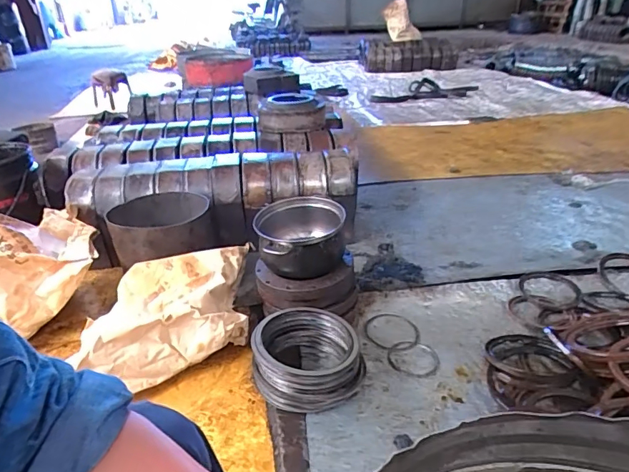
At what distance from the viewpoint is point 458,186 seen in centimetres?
213.7

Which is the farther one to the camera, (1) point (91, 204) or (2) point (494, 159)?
(2) point (494, 159)

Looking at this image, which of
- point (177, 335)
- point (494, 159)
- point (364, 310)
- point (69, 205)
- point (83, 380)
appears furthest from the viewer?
point (494, 159)

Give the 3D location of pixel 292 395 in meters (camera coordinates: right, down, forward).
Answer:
(-0.042, 0.308, 0.873)

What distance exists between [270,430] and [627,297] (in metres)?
1.052

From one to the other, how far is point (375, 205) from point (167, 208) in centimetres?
90.7

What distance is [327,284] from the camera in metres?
1.030

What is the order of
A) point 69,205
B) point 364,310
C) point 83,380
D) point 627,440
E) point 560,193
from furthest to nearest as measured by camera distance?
point 560,193, point 69,205, point 364,310, point 627,440, point 83,380

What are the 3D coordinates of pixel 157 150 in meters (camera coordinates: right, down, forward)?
(-0.613, -0.334, 1.749)

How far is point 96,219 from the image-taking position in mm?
1388

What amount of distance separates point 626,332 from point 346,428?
0.669 metres

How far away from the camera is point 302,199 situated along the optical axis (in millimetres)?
1198

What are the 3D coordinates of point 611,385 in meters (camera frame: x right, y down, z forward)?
(0.600, 0.303, 0.933)

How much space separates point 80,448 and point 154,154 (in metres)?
1.560

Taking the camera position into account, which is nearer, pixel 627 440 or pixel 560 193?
pixel 627 440

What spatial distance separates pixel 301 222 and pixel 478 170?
154.6 centimetres

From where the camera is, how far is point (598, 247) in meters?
1.657

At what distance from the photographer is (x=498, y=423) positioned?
48.2 cm

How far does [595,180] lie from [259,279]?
200.0 cm

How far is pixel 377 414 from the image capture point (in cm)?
91.4

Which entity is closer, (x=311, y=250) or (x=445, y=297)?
(x=311, y=250)

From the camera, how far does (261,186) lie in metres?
1.454

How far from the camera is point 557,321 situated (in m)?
1.201
